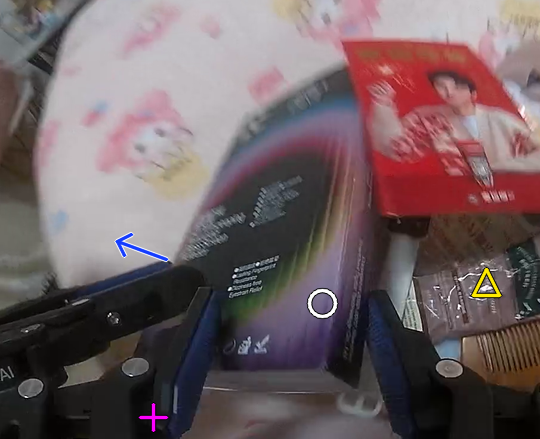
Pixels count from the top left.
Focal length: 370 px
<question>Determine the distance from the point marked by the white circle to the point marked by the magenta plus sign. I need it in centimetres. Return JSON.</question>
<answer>{"answer_cm": 5.5}</answer>
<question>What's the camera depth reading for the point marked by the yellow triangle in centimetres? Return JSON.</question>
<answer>{"answer_cm": 15.3}</answer>
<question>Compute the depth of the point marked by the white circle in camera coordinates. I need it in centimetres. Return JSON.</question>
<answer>{"answer_cm": 10.1}</answer>
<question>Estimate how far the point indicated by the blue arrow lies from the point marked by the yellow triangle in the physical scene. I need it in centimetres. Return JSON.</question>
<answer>{"answer_cm": 24.0}</answer>
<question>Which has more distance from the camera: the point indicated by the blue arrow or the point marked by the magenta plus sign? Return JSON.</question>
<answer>{"answer": "point indicated by the blue arrow"}</answer>
